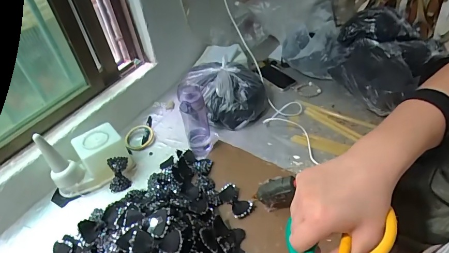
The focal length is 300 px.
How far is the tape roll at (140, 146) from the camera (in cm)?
97.4
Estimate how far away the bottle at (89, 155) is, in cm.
83.1
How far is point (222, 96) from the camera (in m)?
0.950
